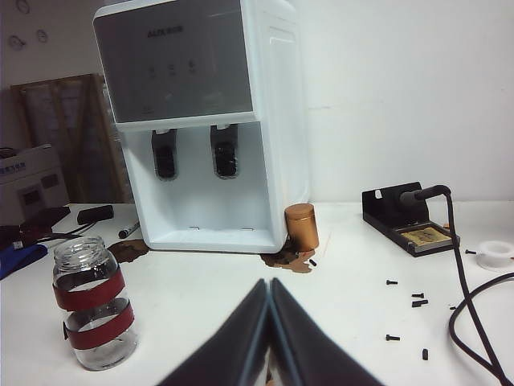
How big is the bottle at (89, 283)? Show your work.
Actual size ~ 13.6 cm
Edges: (79, 238), (108, 368)
Size in pixels = sqrt((108 - 79)**2 + (368 - 238)**2) = 133 px
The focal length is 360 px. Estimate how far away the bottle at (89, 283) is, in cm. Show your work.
Depth = focal length * actual size / size in pixels = 360 * 13.6 / 133 = 36.8 cm
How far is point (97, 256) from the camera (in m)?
0.366
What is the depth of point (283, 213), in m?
0.577
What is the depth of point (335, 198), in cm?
78.1
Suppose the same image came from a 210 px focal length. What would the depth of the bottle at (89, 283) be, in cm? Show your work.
Depth = focal length * actual size / size in pixels = 210 * 13.6 / 133 = 21.5 cm
